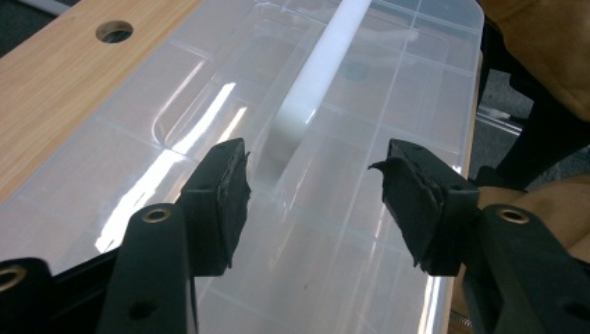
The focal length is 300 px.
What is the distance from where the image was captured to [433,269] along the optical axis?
86mm

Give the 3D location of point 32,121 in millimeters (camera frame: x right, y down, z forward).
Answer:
(-301, -52, 344)

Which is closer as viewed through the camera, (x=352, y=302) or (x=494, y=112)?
(x=352, y=302)

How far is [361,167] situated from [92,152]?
0.303 m

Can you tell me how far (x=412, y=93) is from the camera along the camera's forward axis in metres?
0.420

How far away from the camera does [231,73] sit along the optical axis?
0.408 metres

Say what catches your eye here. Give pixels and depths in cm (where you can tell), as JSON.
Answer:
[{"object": "table", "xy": [116, 31], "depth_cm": 43.4}, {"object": "white handle bar", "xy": [306, 91]}, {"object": "ribbed transparent lid", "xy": [210, 98]}]

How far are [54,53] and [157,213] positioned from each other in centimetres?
45.8

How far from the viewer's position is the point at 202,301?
0.272 meters

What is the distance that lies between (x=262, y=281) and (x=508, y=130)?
4.665ft

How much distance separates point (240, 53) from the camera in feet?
1.399

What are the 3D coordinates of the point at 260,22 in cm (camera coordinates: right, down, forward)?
(-5.3, -22.1, 46.1)

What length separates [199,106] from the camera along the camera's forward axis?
1.236ft

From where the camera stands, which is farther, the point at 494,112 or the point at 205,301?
the point at 494,112

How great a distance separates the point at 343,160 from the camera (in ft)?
1.176

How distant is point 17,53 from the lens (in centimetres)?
39.0

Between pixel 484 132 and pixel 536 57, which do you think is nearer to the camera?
pixel 536 57

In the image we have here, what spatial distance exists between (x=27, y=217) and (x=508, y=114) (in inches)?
64.17
